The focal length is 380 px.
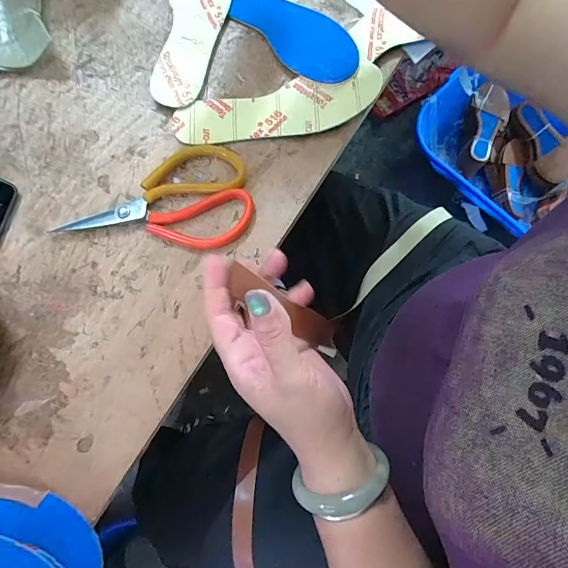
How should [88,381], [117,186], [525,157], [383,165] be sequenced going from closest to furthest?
1. [88,381]
2. [117,186]
3. [525,157]
4. [383,165]

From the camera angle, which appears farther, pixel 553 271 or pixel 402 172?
pixel 402 172

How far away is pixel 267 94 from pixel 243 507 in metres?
0.474

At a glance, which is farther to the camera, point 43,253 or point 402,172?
point 402,172

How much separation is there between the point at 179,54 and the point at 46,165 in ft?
0.600

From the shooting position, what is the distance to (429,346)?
1.094 feet

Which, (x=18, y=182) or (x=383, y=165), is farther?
(x=383, y=165)

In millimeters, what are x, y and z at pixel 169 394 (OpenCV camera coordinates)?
(-102, 100, 351)

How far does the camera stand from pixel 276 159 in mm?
398

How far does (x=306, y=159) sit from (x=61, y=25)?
1.083 ft

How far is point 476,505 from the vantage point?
0.576 feet

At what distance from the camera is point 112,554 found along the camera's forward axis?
797mm

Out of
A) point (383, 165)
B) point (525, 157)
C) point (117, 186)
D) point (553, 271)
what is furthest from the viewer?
point (383, 165)

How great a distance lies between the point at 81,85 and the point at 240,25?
188 mm

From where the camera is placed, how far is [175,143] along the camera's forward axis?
0.407 metres

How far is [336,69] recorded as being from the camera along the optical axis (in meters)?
0.393

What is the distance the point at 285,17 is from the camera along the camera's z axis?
0.430 metres

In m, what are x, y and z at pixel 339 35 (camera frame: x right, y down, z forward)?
(0.062, -0.270, 0.408)

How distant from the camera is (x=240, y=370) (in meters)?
0.249

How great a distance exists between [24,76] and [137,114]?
135 mm

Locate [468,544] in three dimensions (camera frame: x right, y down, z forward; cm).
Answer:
(9.0, 12.6, 17.8)

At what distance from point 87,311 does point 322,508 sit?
0.273 metres

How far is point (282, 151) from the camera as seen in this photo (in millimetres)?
399
